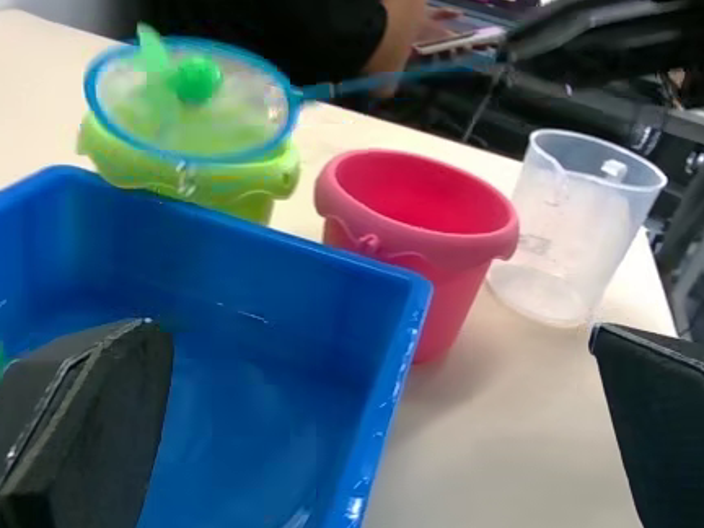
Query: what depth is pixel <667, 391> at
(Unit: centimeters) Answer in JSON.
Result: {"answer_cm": 7.7}
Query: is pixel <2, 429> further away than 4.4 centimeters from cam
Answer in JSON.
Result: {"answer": true}
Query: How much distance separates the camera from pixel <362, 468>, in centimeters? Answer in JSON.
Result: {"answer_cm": 18.9}
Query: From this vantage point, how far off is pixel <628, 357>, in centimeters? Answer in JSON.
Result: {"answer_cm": 8.8}
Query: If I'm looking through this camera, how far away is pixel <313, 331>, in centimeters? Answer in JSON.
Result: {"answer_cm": 30.3}
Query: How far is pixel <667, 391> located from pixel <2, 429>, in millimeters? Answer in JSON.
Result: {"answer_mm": 75}
